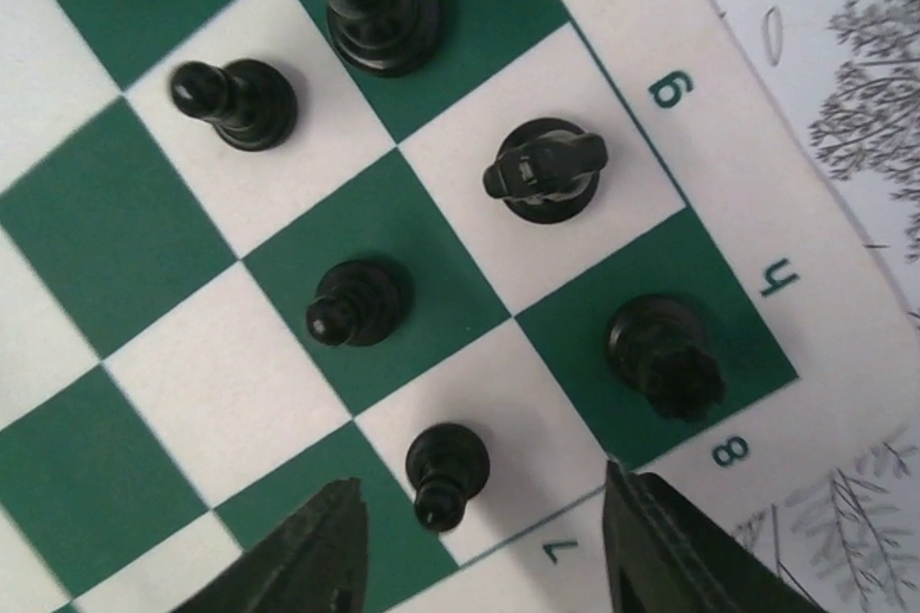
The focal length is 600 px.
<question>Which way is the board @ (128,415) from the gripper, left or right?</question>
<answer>Left!</answer>
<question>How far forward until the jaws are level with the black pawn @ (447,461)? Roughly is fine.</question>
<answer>1cm ahead.</answer>
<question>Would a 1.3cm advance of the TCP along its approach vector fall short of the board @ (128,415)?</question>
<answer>yep</answer>
